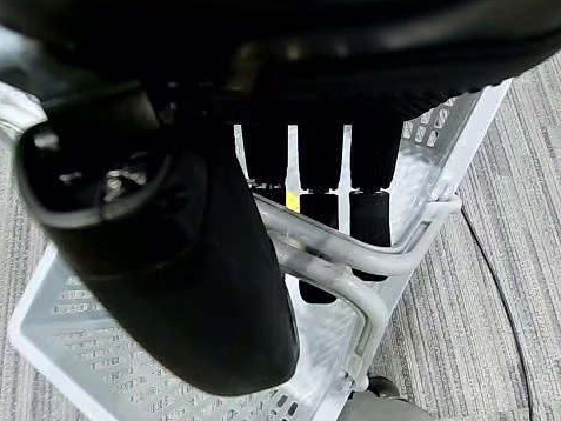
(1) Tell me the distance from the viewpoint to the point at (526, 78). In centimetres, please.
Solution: It's about 72.6 cm away.
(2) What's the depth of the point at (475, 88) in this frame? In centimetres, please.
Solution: The depth is 6.1 cm.
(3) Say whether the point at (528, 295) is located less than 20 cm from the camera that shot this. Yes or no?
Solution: No
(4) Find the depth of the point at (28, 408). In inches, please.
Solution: 24.3 in from the camera.
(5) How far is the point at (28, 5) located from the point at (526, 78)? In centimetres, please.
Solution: 90.0 cm
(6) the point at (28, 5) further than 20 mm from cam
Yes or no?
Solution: Yes
